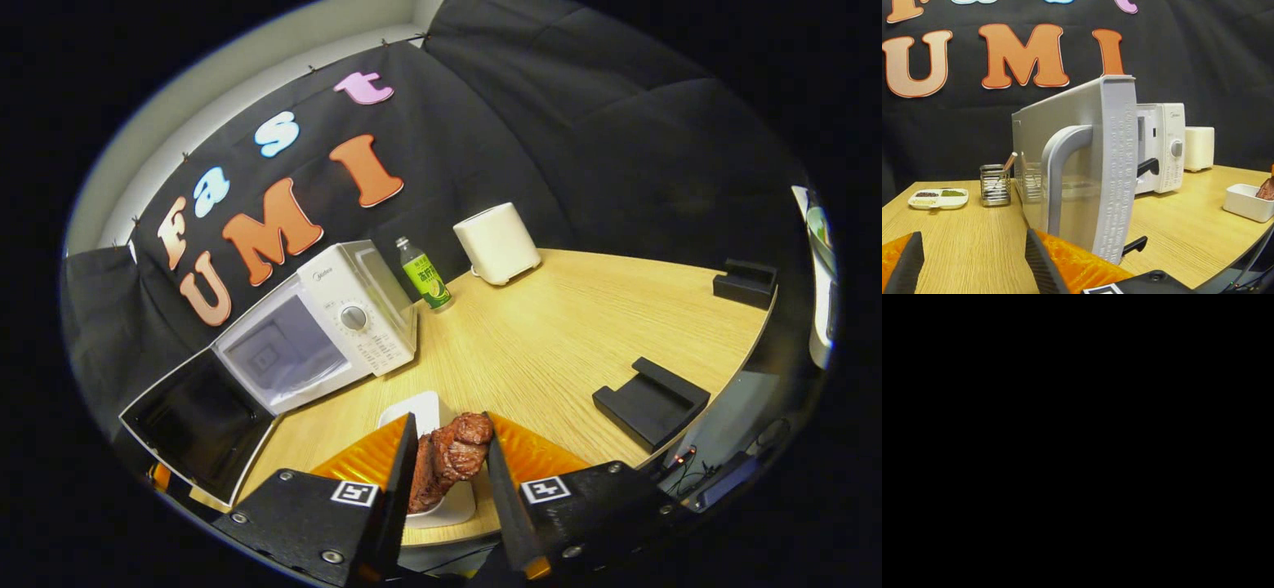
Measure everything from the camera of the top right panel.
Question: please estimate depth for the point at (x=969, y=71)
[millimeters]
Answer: 815 millimeters

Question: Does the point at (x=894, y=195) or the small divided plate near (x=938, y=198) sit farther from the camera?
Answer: the point at (x=894, y=195)

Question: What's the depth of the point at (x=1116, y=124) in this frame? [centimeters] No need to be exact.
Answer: 16 centimeters

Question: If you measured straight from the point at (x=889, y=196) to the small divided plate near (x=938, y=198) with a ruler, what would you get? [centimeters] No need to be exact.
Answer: 54 centimeters

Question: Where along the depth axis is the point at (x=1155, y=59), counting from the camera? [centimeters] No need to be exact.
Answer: 113 centimeters

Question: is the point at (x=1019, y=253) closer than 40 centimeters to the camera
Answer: yep

